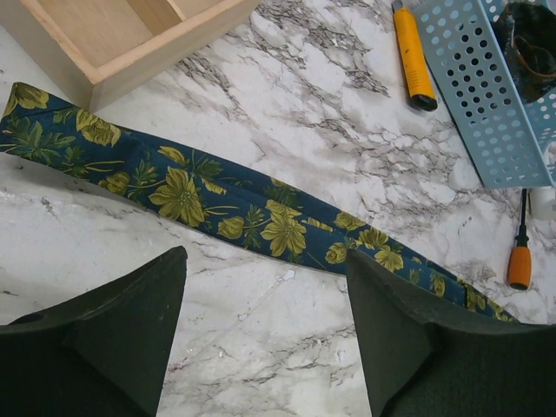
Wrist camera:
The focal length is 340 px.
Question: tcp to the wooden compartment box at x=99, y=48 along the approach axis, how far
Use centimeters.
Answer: about 14.9 cm

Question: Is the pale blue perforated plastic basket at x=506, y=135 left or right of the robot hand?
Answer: right

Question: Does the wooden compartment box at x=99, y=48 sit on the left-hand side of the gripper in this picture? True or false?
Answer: true

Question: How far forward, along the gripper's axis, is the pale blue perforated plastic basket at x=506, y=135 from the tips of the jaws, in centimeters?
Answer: about 26.5 cm

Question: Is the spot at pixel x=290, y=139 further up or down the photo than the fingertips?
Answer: up

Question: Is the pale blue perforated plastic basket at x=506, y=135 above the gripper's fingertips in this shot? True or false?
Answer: true

